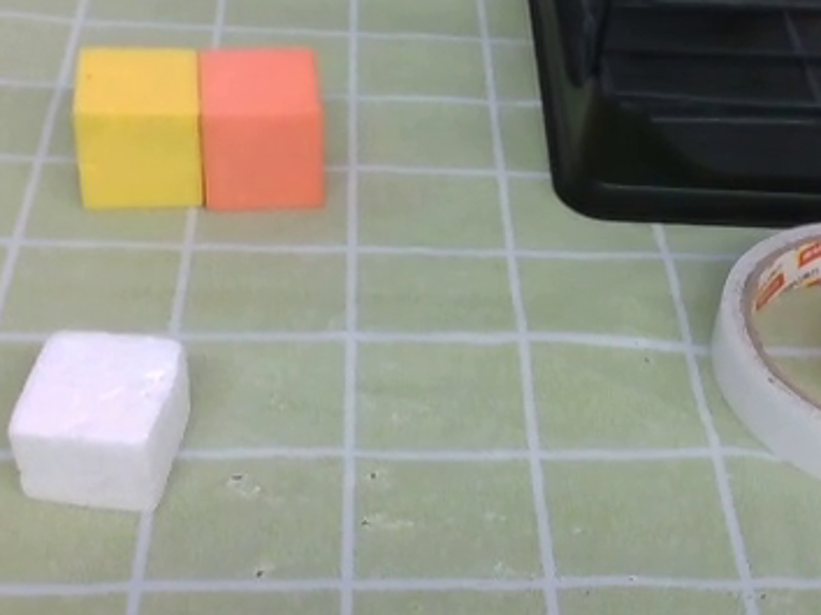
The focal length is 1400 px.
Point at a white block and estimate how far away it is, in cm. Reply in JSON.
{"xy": [98, 423], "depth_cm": 34.5}
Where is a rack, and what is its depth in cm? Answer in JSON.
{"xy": [736, 75], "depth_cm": 49.0}
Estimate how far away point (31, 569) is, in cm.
34.0
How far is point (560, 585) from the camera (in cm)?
34.9
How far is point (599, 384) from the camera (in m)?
0.405
